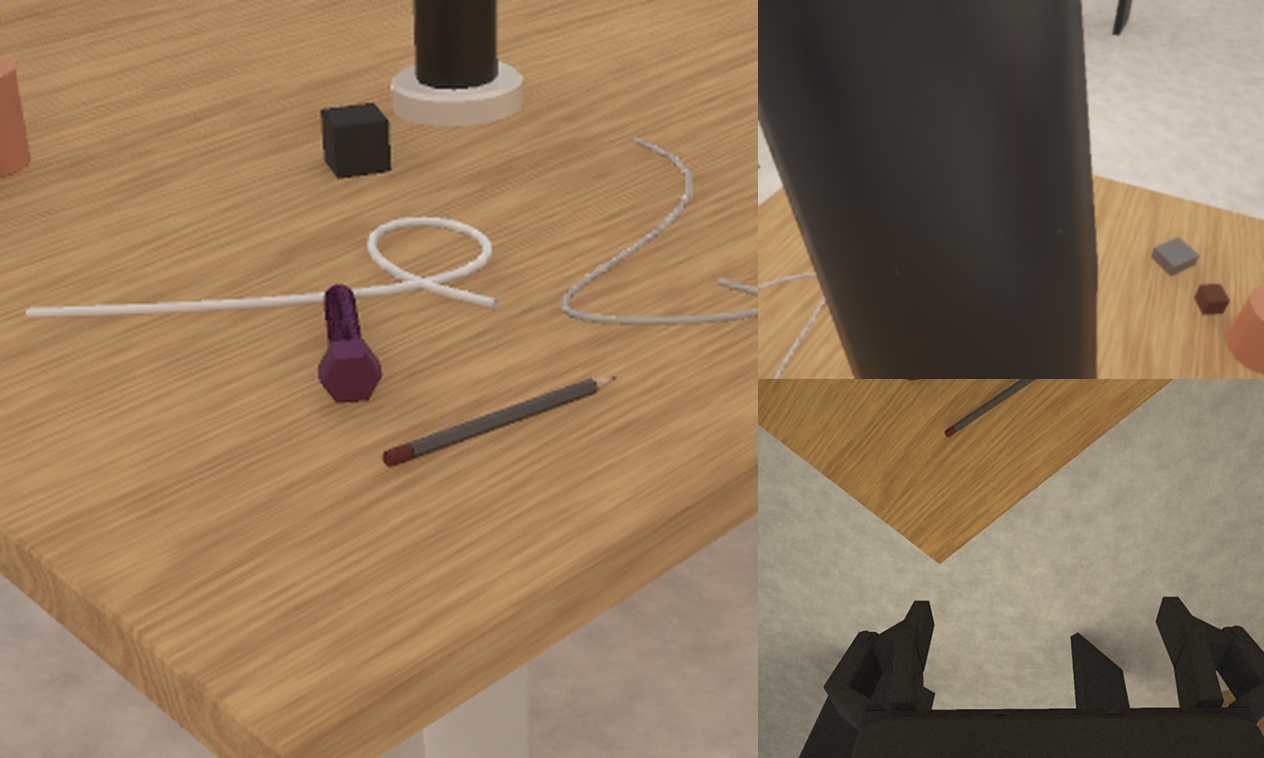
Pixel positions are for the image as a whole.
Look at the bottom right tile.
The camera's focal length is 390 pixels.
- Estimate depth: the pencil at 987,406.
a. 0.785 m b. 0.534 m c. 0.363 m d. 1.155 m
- c
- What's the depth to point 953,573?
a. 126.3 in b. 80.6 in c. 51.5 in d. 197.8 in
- c
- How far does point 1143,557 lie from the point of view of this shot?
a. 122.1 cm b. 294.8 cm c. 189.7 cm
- a
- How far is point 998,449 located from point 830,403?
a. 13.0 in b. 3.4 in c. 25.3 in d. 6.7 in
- d
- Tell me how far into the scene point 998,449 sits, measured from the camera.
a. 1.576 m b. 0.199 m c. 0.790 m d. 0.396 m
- d
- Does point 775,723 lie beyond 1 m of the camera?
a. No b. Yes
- b
